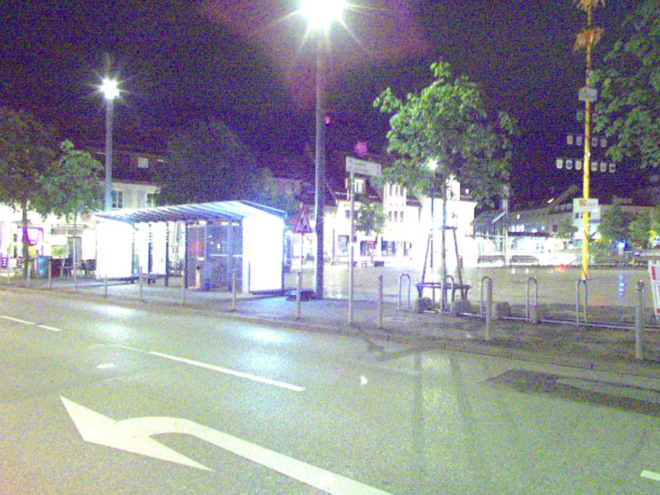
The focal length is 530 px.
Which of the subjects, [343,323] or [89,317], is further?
[89,317]

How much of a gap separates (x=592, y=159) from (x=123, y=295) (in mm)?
19878

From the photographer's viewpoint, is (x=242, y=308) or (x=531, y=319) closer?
(x=531, y=319)

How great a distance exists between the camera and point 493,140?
11.0m

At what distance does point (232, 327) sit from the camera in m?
10.1

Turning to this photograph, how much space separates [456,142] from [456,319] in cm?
449

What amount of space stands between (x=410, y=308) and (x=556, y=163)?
14.0 m

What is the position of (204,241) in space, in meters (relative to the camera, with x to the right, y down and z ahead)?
(-4.25, -0.19, 17.96)

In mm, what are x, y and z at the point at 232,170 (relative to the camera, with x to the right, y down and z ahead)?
(-6203, -4754, 33702)

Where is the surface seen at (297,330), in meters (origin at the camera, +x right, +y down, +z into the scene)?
(-0.58, 1.47, 9.70)

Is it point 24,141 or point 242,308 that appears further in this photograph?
point 24,141

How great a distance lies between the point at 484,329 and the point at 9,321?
9127 millimetres

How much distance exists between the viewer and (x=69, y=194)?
25.0m

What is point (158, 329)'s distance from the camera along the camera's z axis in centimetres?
970

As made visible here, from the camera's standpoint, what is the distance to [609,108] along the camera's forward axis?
27.8 feet

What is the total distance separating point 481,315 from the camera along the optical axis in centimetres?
1039

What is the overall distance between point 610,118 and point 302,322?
6.29m

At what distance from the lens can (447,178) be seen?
12027mm

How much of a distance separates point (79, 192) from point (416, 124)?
57.8 ft

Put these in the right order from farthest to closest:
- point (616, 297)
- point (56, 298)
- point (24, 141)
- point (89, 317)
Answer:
point (24, 141)
point (56, 298)
point (616, 297)
point (89, 317)

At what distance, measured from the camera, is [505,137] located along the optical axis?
40.3 ft

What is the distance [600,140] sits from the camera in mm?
23261

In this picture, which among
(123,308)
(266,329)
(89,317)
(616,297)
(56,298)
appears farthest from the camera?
(56,298)
